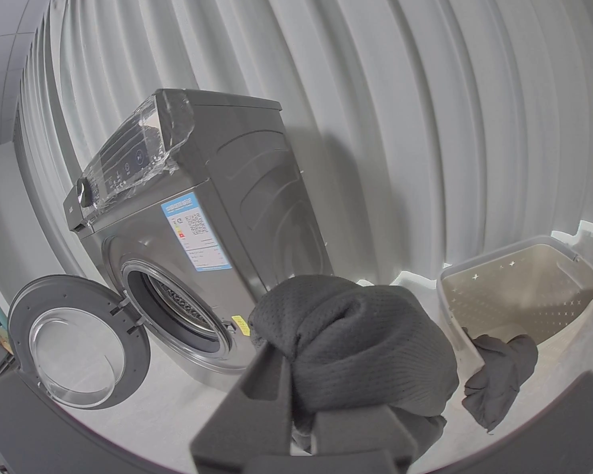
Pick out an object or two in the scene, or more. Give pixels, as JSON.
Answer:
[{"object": "white laundry basket", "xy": [521, 289]}]

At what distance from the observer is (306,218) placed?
555 mm

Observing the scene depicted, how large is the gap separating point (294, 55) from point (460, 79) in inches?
21.62

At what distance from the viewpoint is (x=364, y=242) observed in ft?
2.594

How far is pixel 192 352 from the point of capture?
1.722ft

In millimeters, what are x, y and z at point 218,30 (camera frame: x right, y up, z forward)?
(-298, 756, 514)

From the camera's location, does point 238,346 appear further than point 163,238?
Yes

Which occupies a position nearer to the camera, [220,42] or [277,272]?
[277,272]

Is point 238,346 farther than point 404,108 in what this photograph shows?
No

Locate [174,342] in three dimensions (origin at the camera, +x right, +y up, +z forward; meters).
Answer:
(-0.359, -0.325, 0.540)

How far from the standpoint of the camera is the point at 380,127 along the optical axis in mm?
625

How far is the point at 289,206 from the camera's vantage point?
1.512ft

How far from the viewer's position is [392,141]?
621mm

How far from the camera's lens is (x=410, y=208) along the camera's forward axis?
713 mm

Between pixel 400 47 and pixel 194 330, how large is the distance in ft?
3.432

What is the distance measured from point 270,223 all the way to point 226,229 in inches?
4.65

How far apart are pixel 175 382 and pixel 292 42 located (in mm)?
1445

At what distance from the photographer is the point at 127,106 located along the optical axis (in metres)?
0.681
